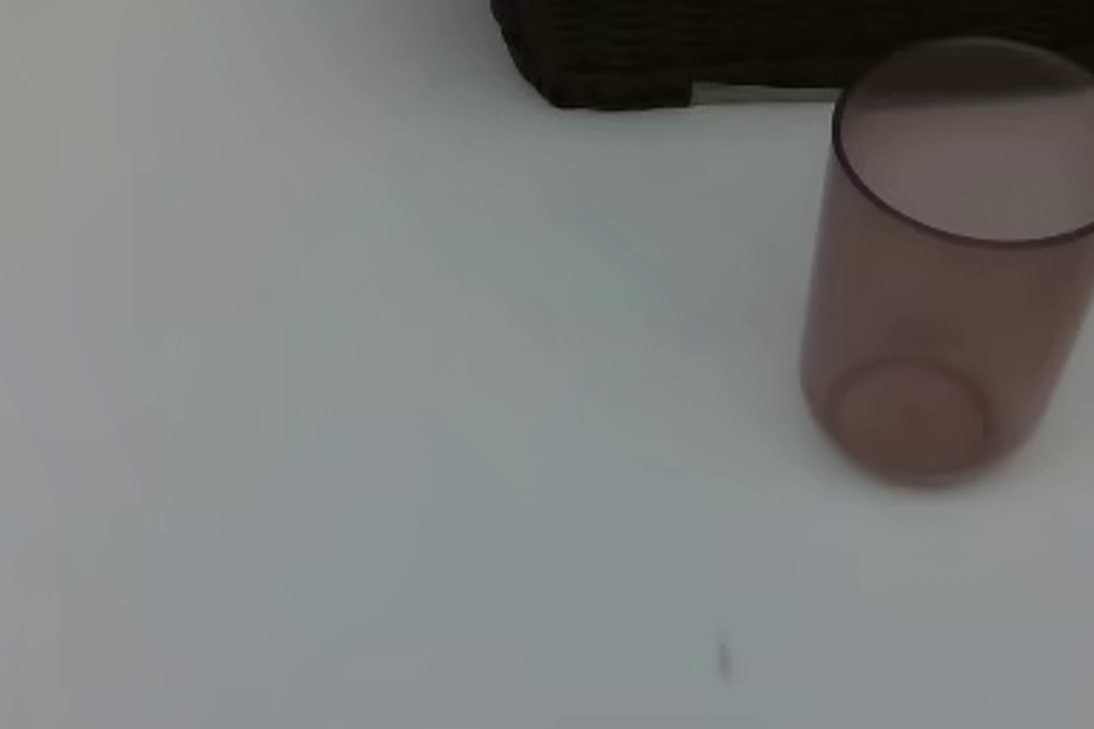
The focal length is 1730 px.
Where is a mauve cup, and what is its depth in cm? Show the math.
Position in the image: (987, 175)
Opposite edges: (854, 458), (1031, 48)
Size in the image = √((1031 − 854)² + (458 − 48)²) = 447 px
True size ≈ 10.9 cm
Distance from the camera = focal length × true size ÷ size in the image = 1730 × 10.9 ÷ 447 = 42.2 cm
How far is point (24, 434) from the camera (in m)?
0.469
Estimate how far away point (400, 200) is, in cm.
52.5
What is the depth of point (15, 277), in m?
0.507
